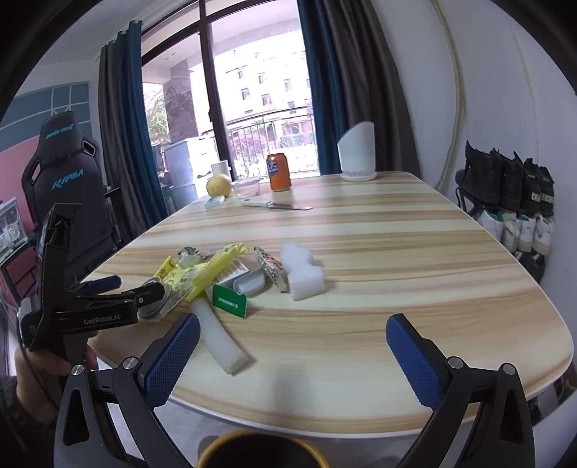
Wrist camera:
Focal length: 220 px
Do you know how wide the white foam block seen at (305, 278) is (mm)? No need to be exact. Roughly 33 millimetres.
Please tell me whether the white foam block seen at (305, 278) or the yellow round fruit seen at (219, 184) is farther from the camera. The yellow round fruit.
